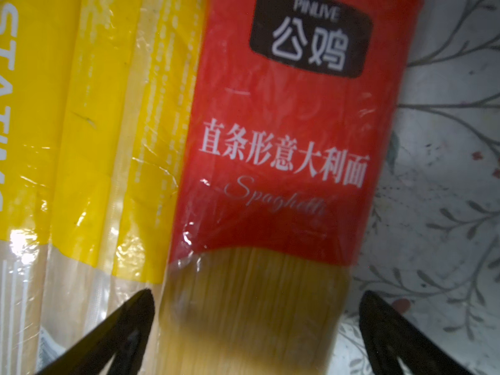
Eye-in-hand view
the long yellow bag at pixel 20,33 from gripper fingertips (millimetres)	165
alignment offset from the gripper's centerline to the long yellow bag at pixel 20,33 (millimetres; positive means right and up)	[-115, 103]
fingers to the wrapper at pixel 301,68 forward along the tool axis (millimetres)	17
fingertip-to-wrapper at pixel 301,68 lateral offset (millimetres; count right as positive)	14
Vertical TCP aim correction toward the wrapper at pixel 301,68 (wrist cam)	up
